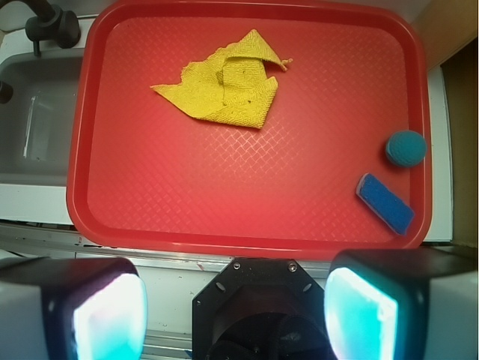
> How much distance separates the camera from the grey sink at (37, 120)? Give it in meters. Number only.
0.304
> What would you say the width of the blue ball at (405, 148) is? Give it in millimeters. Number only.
42
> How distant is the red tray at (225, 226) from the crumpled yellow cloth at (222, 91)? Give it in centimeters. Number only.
15.4
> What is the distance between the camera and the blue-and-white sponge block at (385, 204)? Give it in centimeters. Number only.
25.9
